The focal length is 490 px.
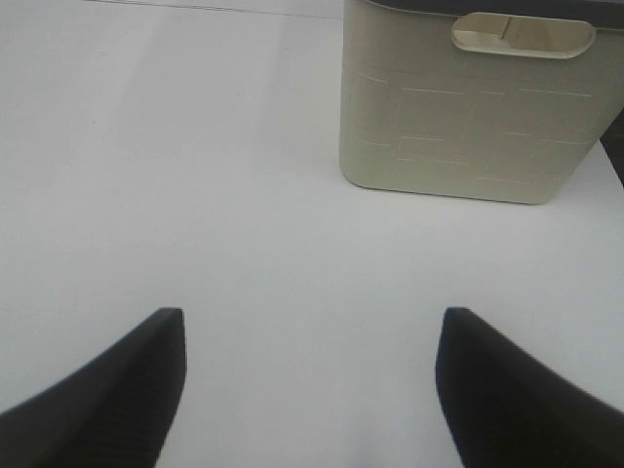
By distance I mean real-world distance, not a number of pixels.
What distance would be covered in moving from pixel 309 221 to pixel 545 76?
0.223 meters

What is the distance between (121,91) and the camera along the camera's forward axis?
0.554 m

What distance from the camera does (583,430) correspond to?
7.0 cm

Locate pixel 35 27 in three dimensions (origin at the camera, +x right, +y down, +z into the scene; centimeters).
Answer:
(-35.1, -24.1, 62.6)

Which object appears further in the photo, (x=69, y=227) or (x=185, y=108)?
(x=185, y=108)

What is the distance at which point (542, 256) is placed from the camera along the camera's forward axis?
43.8cm

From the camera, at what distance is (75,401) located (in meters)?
0.076

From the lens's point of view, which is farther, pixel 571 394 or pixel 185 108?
pixel 185 108

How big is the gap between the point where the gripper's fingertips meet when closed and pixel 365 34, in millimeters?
263

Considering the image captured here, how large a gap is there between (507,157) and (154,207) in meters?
0.316

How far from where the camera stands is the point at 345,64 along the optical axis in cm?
37.2

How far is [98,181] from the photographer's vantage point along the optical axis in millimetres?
467

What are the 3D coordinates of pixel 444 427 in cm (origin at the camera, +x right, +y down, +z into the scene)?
(9.2, 14.7, 34.4)

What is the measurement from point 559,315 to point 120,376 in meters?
0.397

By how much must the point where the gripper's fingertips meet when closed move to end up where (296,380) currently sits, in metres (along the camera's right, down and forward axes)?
(-0.012, 0.090, 0.243)

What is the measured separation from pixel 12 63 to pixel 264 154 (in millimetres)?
330

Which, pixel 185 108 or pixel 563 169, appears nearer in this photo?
pixel 563 169

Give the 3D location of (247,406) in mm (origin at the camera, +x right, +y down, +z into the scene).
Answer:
(-47, 136, 352)

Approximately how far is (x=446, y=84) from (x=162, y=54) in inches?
15.25

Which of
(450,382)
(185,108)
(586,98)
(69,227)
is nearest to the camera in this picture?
(450,382)

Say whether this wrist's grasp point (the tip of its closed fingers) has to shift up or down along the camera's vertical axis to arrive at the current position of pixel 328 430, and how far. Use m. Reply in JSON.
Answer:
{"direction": "down", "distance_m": 0.118}

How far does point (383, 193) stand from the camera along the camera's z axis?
47.7cm

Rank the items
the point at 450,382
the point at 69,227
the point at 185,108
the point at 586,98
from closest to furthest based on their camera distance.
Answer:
the point at 450,382 < the point at 586,98 < the point at 69,227 < the point at 185,108

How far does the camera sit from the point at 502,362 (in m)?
0.091

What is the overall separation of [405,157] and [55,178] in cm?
32.8

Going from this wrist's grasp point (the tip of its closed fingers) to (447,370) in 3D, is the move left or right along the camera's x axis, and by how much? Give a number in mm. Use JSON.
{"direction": "right", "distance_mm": 31}

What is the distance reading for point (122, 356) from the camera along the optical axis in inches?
3.60
